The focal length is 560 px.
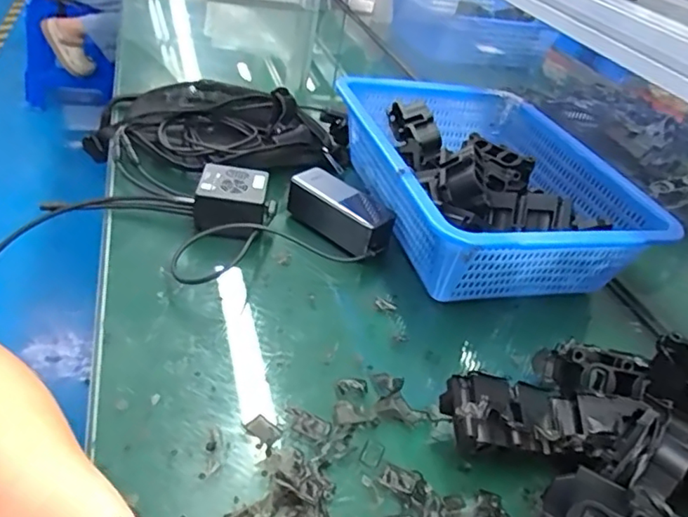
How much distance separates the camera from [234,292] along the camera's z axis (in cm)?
161.6

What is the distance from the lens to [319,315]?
1.882ft

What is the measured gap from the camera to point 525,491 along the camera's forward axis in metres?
0.445

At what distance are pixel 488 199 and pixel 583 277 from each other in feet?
0.463

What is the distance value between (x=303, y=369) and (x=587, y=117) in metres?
0.824

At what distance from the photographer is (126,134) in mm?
743

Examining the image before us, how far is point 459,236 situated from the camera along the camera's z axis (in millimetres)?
508

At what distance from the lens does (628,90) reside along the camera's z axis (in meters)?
1.218

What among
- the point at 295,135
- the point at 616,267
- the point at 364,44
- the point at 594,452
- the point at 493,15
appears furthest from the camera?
the point at 364,44

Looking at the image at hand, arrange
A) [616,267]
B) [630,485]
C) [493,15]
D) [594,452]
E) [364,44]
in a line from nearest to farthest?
[630,485], [594,452], [616,267], [493,15], [364,44]

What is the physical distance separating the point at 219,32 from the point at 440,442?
1482 mm

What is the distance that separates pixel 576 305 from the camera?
70.3 cm

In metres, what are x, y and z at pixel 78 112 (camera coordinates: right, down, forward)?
(-1.251, -0.691, 2.628)

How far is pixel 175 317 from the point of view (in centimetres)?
53.1

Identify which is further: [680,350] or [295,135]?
[295,135]

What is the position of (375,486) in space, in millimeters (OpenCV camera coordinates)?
(24, 174, 424)

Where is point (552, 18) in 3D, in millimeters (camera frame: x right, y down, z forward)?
(233, -268, 622)

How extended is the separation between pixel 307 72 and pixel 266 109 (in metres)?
1.280

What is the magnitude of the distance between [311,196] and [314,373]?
0.790 ft

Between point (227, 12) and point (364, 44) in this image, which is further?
point (364, 44)

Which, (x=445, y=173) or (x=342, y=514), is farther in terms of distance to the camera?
(x=445, y=173)

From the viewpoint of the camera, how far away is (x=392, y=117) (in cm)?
83.4
